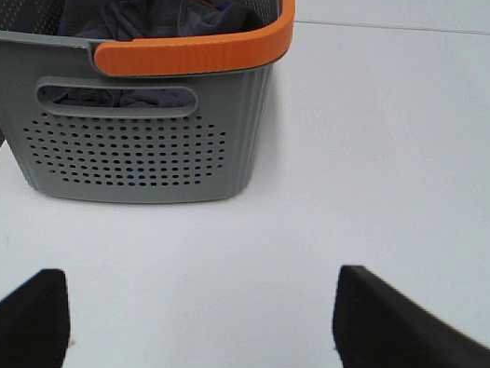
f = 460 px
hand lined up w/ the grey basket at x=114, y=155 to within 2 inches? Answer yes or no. No.
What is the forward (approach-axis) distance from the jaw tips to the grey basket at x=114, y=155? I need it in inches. About 10.9 inches, forward only.
